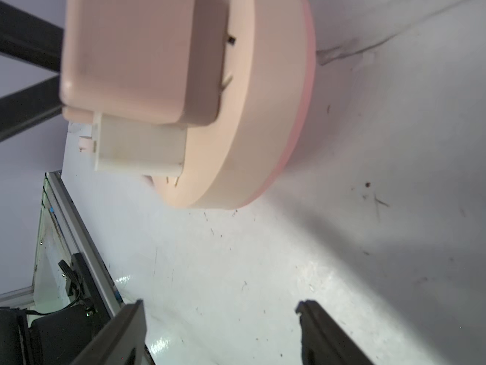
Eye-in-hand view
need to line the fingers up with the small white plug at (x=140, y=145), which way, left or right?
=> left
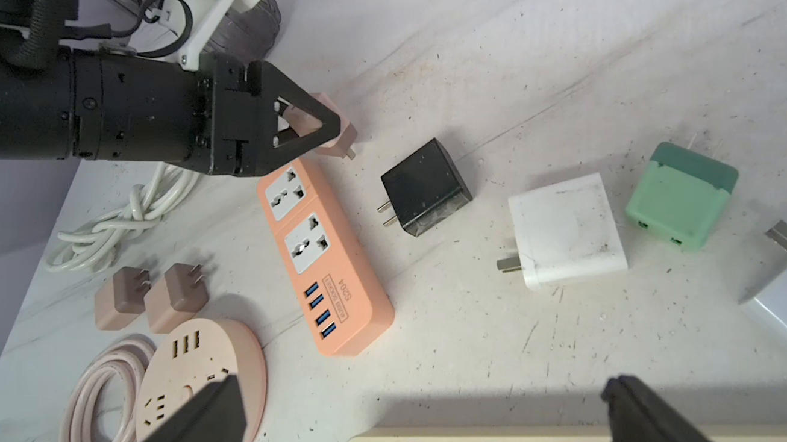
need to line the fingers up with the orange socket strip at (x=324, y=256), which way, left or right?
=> left
